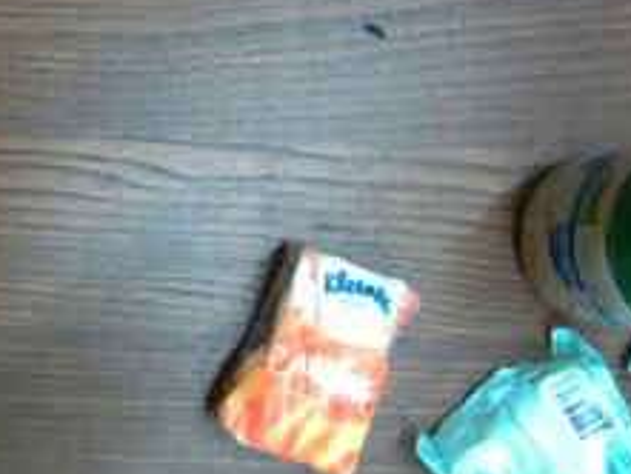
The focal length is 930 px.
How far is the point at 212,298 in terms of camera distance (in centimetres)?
35.6

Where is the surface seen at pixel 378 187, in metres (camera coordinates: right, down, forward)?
(0.022, -0.019, 0.373)

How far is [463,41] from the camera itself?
1.254 feet

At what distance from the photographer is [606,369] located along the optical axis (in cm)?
37.6

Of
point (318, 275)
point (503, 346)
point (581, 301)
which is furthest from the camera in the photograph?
point (503, 346)

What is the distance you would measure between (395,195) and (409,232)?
15mm

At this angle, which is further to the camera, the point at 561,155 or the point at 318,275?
the point at 561,155

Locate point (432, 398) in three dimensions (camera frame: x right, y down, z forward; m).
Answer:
(0.043, 0.063, 0.379)

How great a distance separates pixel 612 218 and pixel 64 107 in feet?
0.629

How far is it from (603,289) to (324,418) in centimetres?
10.2

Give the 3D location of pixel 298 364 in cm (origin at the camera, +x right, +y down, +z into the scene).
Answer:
(-0.7, 4.5, 33.3)

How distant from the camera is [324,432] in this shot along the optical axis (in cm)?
33.7

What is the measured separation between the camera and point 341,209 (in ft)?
1.211

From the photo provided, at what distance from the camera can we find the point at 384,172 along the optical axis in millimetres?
374

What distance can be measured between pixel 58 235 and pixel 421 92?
0.494 ft

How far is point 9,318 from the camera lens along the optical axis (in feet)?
1.101

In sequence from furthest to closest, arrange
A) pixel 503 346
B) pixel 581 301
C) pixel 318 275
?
pixel 503 346, pixel 581 301, pixel 318 275

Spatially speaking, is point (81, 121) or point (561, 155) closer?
point (81, 121)

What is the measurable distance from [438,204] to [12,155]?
16.5 centimetres

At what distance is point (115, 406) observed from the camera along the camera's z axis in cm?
34.6

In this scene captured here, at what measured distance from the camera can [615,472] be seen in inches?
14.59

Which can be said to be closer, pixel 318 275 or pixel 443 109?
pixel 318 275

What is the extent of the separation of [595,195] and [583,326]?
0.077 m
